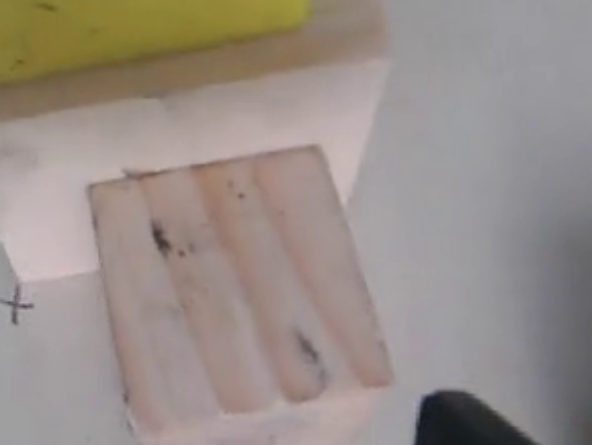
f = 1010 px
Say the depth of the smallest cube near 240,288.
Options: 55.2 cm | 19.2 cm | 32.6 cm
19.2 cm
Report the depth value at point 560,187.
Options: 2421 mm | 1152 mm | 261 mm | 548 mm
261 mm
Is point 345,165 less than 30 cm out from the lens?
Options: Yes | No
Yes
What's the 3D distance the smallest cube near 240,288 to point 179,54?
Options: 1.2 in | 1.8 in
1.8 in
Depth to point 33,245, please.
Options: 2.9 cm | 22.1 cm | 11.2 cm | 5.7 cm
22.1 cm
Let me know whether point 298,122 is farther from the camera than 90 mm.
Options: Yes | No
Yes
